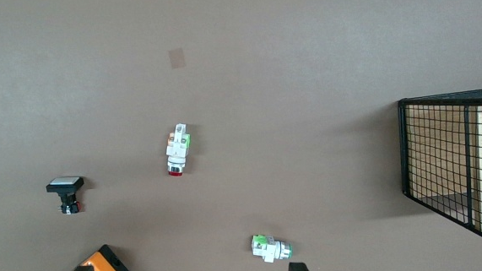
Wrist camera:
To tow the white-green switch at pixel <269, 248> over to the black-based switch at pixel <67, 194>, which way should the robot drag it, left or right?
left
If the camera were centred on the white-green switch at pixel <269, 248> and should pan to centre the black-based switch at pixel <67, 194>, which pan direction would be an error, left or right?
right
